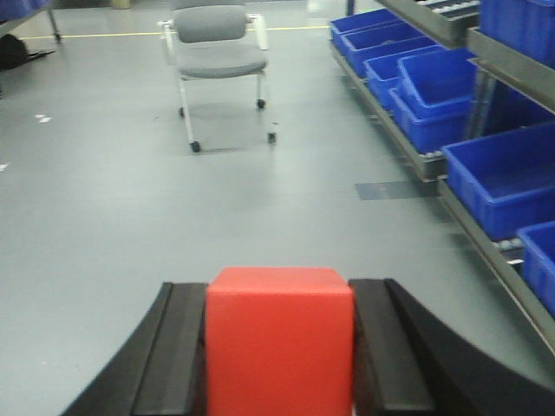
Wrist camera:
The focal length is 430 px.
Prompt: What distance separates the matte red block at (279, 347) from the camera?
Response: 9.6 cm

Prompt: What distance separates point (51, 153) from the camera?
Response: 226.8 cm

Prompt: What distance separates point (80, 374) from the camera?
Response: 122.3 cm

